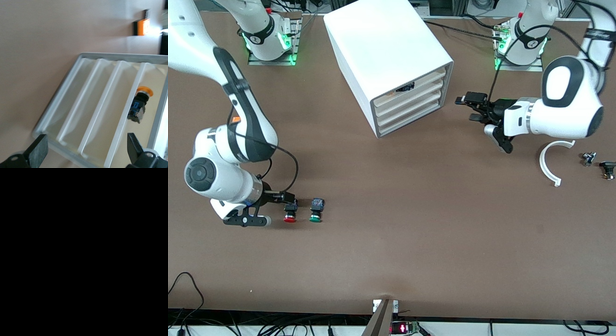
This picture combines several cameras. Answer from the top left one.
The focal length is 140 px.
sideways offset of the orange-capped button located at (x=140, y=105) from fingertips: 10.4 cm right.
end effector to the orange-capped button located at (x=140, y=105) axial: 12.7 cm.
